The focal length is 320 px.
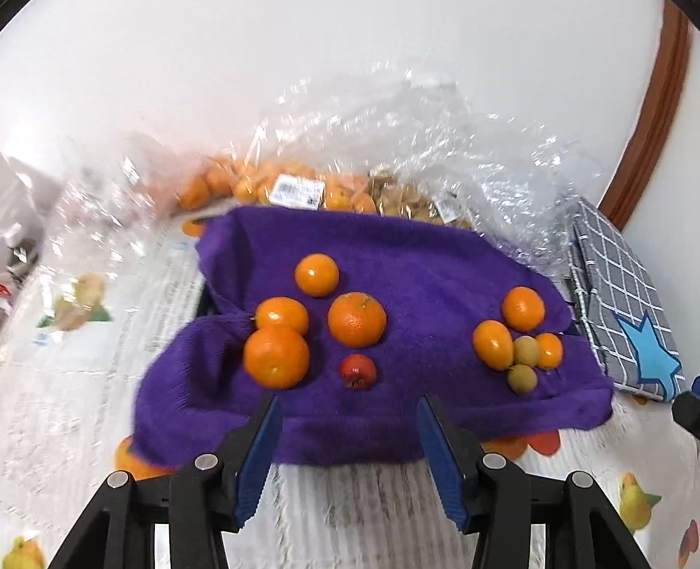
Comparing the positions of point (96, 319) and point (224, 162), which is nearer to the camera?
point (96, 319)

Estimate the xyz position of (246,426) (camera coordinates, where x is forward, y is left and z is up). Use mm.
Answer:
(88, 33, -44)

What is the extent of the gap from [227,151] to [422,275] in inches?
11.00

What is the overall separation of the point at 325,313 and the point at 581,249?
367 mm

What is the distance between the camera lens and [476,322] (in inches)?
10.45

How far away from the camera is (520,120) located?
0.414m

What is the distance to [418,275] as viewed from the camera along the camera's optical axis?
0.992 ft

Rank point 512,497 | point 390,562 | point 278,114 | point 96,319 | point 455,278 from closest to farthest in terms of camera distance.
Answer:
1. point 512,497
2. point 390,562
3. point 96,319
4. point 455,278
5. point 278,114

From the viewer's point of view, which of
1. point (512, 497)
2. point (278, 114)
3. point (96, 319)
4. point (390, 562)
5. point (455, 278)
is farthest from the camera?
point (278, 114)

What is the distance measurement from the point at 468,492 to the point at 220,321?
17.7cm

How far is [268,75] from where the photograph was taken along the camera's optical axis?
0.342 metres

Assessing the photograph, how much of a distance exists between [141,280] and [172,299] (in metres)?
0.046

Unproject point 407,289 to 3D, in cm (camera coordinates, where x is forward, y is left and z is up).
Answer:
(28.5, -5.2, -0.4)

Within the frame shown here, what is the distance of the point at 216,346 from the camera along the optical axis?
0.182m

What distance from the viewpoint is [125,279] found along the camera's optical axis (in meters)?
0.239

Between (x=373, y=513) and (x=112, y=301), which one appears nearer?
(x=373, y=513)

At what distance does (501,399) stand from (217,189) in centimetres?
37.4

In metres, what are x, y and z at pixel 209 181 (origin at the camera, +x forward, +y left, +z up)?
(0.345, 0.170, 0.129)

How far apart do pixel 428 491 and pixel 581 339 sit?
0.677 ft

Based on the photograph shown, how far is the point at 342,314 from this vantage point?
214 mm

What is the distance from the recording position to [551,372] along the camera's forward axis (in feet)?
0.783

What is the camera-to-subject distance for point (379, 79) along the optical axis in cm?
29.1

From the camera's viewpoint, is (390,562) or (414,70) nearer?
(390,562)
